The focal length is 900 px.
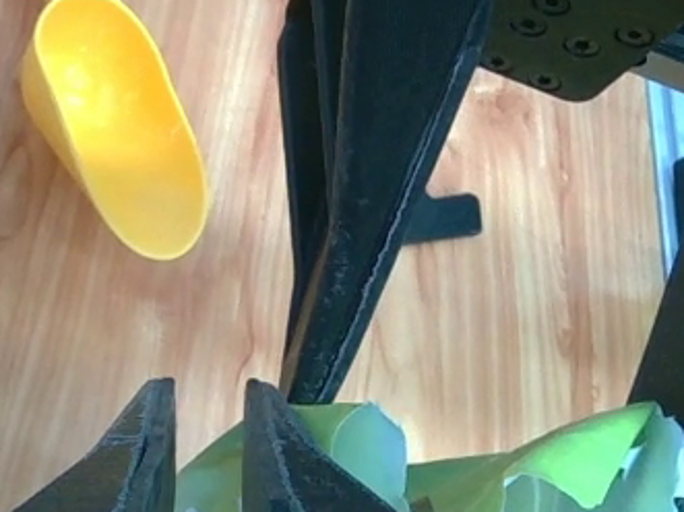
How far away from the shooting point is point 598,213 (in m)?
0.54

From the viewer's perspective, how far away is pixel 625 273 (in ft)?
1.73

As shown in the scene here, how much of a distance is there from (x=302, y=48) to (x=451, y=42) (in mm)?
60

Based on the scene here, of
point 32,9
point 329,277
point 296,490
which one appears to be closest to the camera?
point 296,490

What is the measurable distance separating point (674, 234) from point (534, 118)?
0.365 ft

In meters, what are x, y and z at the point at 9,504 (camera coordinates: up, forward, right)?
(-0.089, 0.302, -0.118)

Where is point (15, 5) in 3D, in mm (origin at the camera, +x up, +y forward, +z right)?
(113, 388, -146)

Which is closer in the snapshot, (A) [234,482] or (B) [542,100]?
(A) [234,482]

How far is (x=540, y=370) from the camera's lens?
46.2 cm

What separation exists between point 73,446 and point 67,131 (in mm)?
117

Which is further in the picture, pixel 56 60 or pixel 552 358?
pixel 552 358

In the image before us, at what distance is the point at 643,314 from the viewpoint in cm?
52.0

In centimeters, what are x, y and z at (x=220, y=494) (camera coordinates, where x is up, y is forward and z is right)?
(-3.8, 14.0, -2.0)

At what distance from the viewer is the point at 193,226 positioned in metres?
0.33

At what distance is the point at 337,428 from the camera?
13.1 centimetres

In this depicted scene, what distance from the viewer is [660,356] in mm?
166

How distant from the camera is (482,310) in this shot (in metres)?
0.46

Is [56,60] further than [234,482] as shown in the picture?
Yes

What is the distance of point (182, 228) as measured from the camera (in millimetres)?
331

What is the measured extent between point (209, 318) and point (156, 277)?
0.03 m

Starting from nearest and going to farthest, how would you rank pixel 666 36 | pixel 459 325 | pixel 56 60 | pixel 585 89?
pixel 666 36 < pixel 585 89 < pixel 56 60 < pixel 459 325

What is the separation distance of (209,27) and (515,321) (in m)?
0.21
